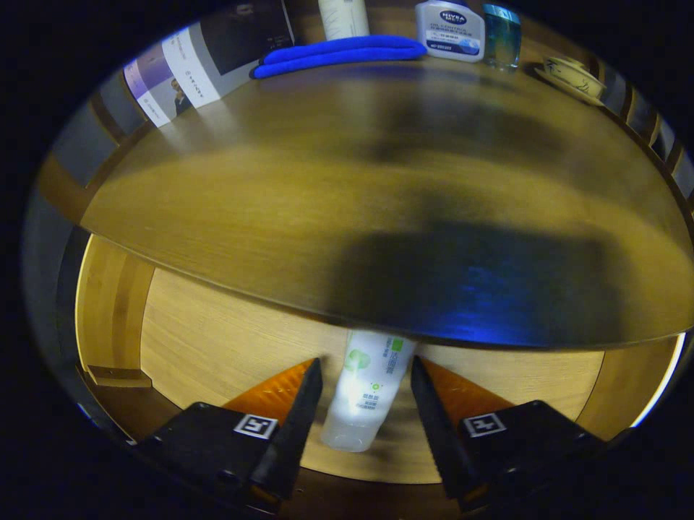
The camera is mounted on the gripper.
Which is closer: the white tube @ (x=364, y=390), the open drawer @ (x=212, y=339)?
the white tube
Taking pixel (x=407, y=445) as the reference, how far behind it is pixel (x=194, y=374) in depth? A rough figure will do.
~4 cm
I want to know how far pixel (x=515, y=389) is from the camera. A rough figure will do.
~12 cm
